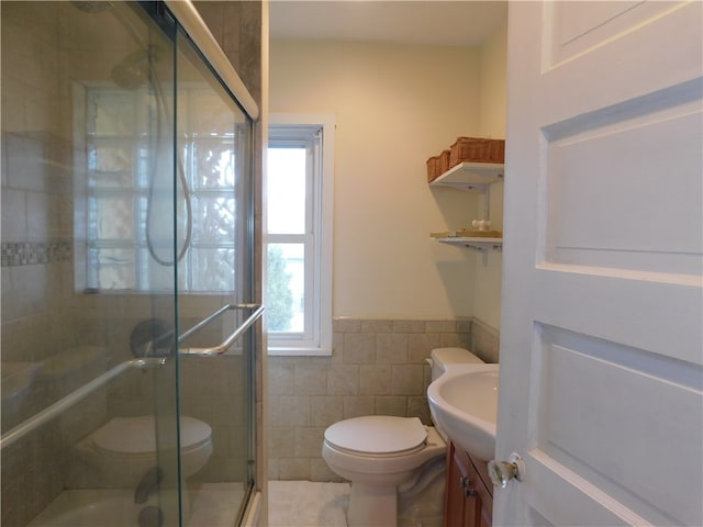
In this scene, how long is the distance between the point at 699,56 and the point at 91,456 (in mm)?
1500

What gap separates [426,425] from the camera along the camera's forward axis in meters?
2.17

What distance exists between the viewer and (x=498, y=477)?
2.66ft

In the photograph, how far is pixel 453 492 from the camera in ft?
5.26

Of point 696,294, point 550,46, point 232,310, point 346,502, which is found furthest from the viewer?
point 346,502

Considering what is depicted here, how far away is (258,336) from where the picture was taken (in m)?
1.47

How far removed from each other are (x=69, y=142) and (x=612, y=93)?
119 centimetres

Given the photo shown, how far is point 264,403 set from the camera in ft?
4.89

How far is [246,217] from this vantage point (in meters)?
1.41

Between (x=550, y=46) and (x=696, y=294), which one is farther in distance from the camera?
(x=550, y=46)

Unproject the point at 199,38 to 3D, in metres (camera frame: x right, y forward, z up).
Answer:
(-0.35, 0.91, 0.52)

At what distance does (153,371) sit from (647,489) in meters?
1.00

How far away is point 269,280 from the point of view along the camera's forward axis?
231 cm

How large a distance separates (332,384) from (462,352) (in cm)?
74

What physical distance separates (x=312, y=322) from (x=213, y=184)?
128 centimetres

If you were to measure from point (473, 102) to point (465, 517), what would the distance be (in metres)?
1.97

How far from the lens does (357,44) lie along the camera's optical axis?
7.00 feet

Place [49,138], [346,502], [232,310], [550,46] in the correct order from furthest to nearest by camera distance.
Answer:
[346,502] > [232,310] > [49,138] > [550,46]

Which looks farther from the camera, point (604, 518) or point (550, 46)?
point (550, 46)

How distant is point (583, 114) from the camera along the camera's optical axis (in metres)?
0.64

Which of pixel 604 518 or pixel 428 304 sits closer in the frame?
pixel 604 518

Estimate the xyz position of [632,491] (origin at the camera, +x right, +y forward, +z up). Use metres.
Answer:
(0.41, 0.58, -0.33)

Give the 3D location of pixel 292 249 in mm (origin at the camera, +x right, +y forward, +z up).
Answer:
(-343, 2303, 80)
